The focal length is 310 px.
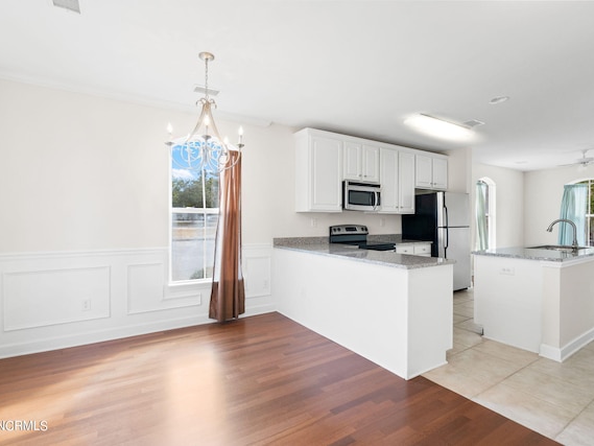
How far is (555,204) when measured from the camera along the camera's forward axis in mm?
7422

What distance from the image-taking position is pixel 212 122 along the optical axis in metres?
2.41

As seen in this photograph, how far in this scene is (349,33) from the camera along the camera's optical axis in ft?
6.94

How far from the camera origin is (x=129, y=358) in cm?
265

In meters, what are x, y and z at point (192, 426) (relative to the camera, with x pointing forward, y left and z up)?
(1.78, 0.62, -1.20)

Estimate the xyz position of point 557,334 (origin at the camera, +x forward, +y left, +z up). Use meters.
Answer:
(2.75, -2.29, -0.98)

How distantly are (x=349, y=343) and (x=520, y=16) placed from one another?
8.97 feet

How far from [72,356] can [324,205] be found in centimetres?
311

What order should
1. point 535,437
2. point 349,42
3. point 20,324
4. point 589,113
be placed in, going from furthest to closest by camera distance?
point 589,113, point 20,324, point 349,42, point 535,437

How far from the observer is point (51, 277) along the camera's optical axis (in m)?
2.82

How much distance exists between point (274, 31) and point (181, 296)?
2810 mm

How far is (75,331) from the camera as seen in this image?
292cm

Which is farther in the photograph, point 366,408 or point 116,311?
point 116,311

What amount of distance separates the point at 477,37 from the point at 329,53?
1020 mm

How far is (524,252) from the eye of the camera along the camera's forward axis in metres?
3.24

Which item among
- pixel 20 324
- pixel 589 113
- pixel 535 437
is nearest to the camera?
pixel 535 437

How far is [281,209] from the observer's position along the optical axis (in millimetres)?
4112

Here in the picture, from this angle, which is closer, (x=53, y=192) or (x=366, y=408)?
(x=366, y=408)

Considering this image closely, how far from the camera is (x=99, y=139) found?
3032 mm

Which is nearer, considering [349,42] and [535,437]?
[535,437]

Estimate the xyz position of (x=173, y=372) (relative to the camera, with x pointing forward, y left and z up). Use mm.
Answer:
(2416, 991, -1197)

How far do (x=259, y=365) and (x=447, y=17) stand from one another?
9.33 feet

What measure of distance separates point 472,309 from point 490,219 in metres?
3.92
